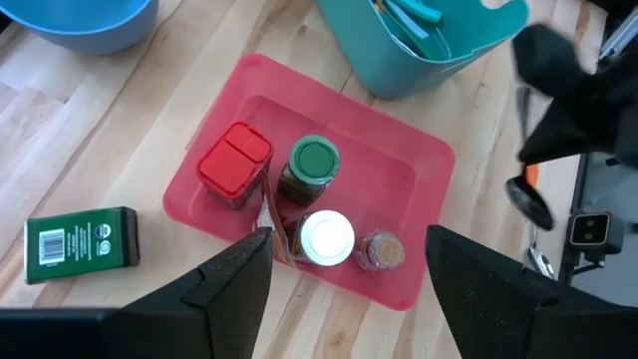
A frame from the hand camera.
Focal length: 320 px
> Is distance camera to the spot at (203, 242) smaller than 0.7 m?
yep
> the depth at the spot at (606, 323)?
It's about 4.6 cm away.
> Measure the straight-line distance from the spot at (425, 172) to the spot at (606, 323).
I'd say 36.5 cm.
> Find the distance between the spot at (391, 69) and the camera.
34.5 cm, roughly.
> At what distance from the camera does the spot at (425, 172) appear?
The depth is 39.9 cm.
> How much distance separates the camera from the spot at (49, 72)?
Close to 34.8 cm.
